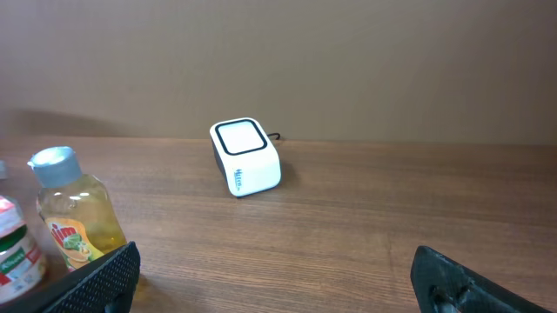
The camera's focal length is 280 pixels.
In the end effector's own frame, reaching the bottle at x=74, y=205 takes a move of 175 mm to the left, 69 mm down and 129 mm forward.
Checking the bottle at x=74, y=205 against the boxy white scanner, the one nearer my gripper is the bottle.
